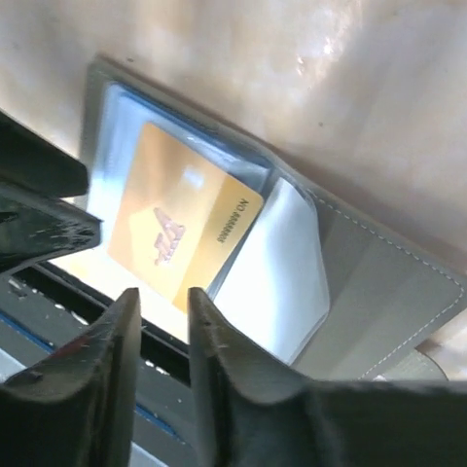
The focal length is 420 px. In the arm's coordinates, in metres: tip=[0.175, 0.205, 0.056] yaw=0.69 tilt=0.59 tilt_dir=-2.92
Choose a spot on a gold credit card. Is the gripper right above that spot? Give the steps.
Gold credit card: pixel (188, 211)
Spot straight below the gripper: (211, 241)
Offset right in the picture: about -0.012 m
Offset up in the picture: about 0.011 m
Picture right, in the arm's axes = (cos(yaw), sin(yaw)) = (cos(0.69), sin(0.69)) = (0.771, 0.637)
Picture up, in the arm's axes = (-sin(yaw), cos(yaw)) = (-0.637, 0.771)
Move = offset right * picture right + offset up * picture up = -0.012 * (0.771, 0.637) + 0.011 * (-0.637, 0.771) = (-0.016, 0.001) m
New position = tip + move = (0.175, 0.205) + (-0.016, 0.001) = (0.159, 0.206) m
Length of the move = sqrt((-0.016)^2 + 0.001^2) = 0.016 m
Lined up (within 0.02 m)? 0.016 < 0.02, so yes
